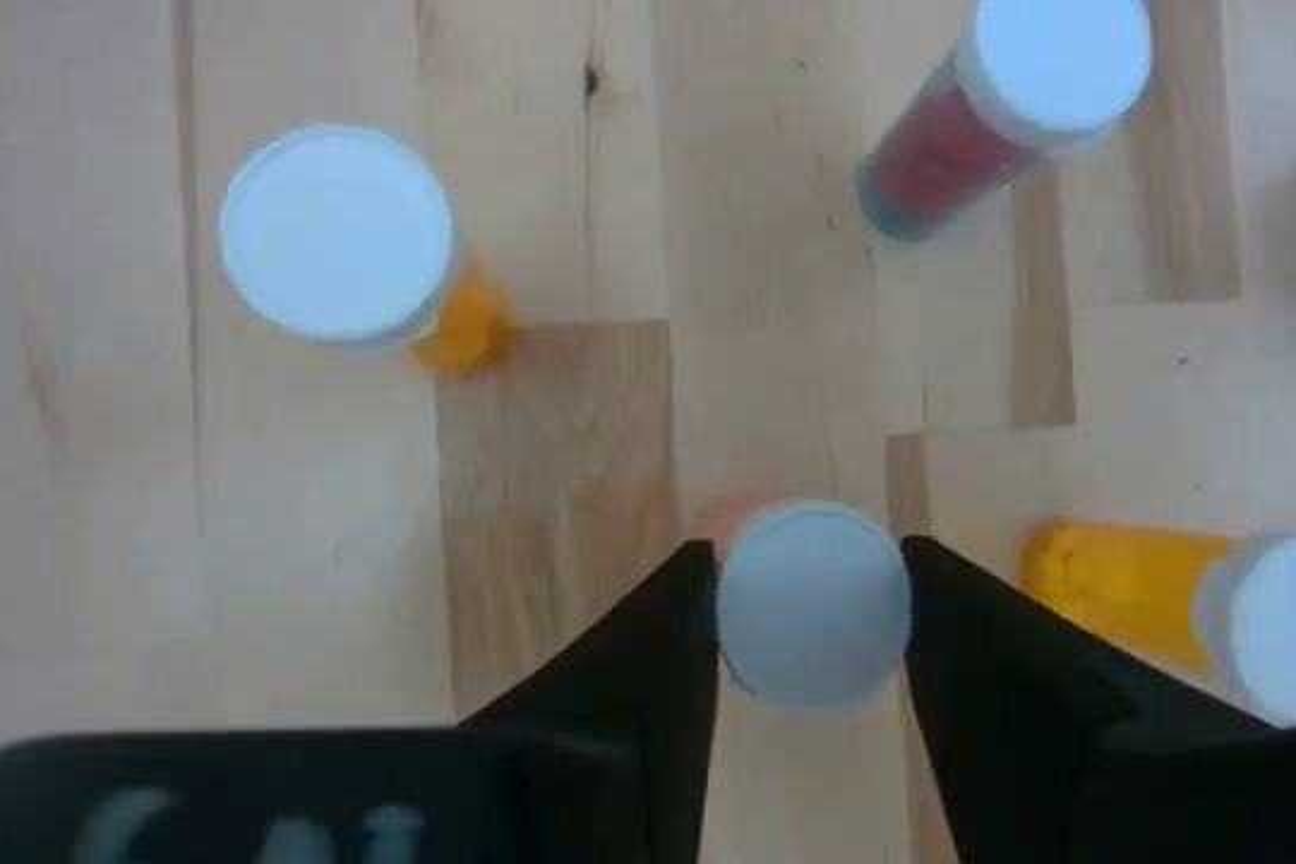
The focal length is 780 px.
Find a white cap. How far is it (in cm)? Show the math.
Position in the image: (334, 212)
Endpoints: (222, 236), (454, 236)
Apparent size = 454 - 222 = 232 px
Actual size ≈ 2.5 cm
Depth = focal length · actual size / apparent size = 780 · 2.5 / 232 = 8.4 cm
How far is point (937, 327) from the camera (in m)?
0.164
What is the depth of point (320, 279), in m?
0.087
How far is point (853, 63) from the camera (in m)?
0.163
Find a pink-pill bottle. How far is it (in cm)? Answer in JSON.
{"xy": [1040, 80], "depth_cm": 10.2}
